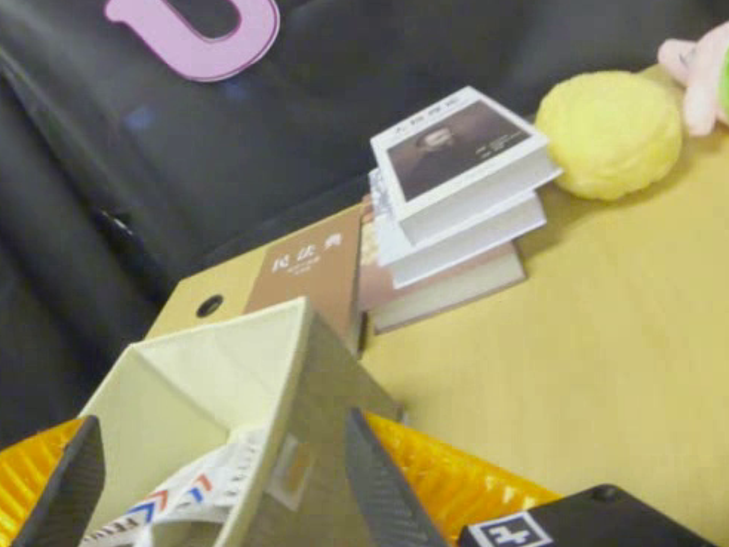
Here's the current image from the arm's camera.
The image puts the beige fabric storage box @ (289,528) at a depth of 22.5 centimetres.
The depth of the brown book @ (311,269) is 64.9 centimetres.
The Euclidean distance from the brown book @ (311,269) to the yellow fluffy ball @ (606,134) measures 41.6 centimetres.
